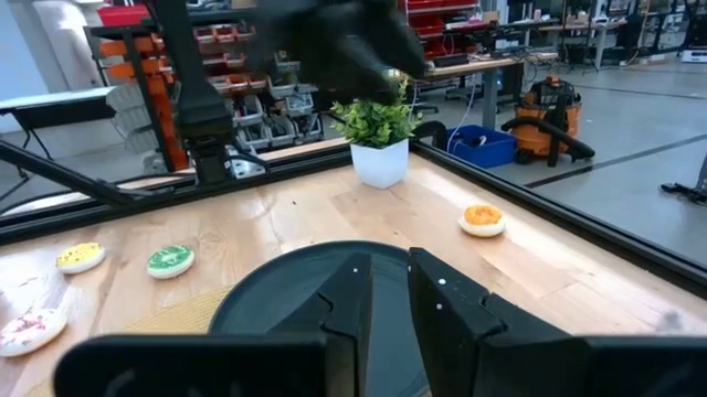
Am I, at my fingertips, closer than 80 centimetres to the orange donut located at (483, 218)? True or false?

true

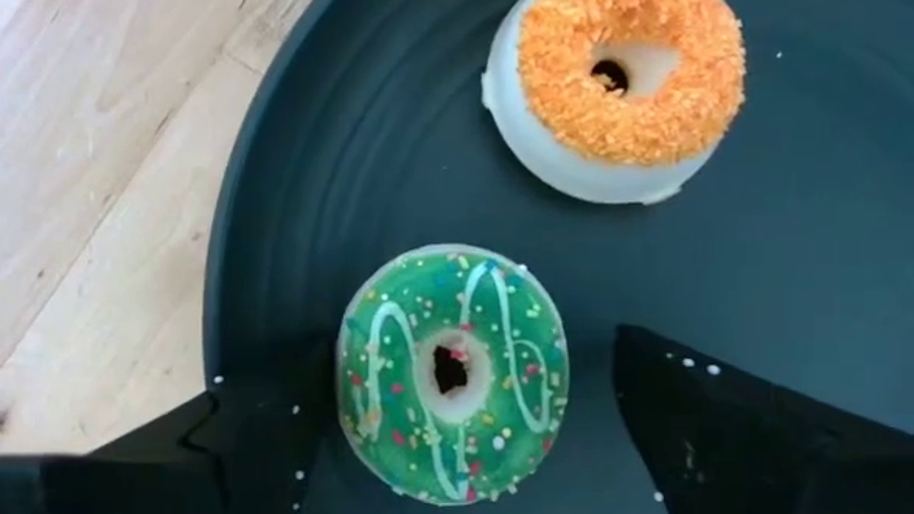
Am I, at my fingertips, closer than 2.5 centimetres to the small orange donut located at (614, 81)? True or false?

false

